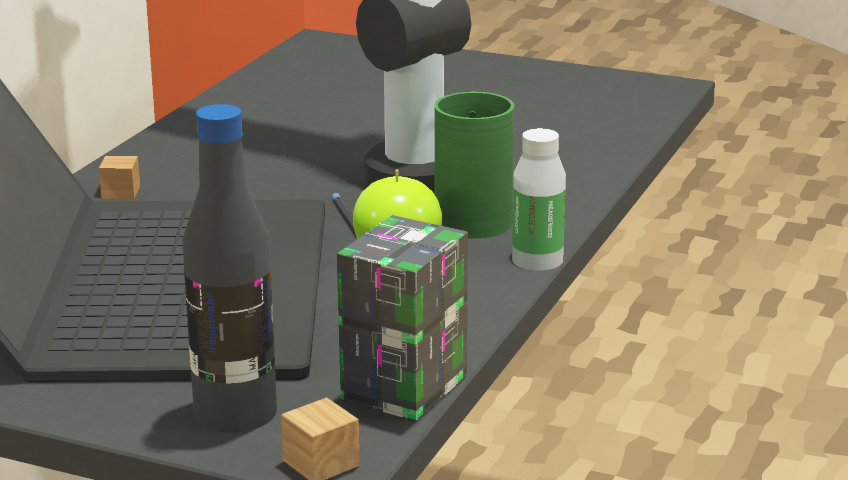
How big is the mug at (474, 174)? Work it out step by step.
Actual size ≈ 13.1 cm
Endpoints: (474, 92), (474, 238)
Size in pixels = 238 − 92 = 146 px
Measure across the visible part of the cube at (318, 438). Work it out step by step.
Actual size ≈ 5.3 cm
Endpoints: (282, 440), (358, 437)
Size in pixels = √((358 − 282)² + (440 − 437)²) = 76 px
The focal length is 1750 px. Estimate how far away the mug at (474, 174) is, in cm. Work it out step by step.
Depth = focal length × actual size / size in pixels = 1750 × 13.1 / 146 = 157.0 cm
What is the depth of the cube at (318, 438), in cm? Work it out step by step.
Depth = focal length × actual size / size in pixels = 1750 × 5.3 / 76 = 122.0 cm
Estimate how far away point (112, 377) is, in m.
1.308
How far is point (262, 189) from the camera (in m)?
1.648
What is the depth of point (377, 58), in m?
1.575
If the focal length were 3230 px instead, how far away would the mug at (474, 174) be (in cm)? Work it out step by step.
Depth = focal length × actual size / size in pixels = 3230 × 13.1 / 146 = 289.8 cm
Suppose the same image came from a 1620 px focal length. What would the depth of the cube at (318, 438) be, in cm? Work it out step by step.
Depth = focal length × actual size / size in pixels = 1620 × 5.3 / 76 = 113.0 cm
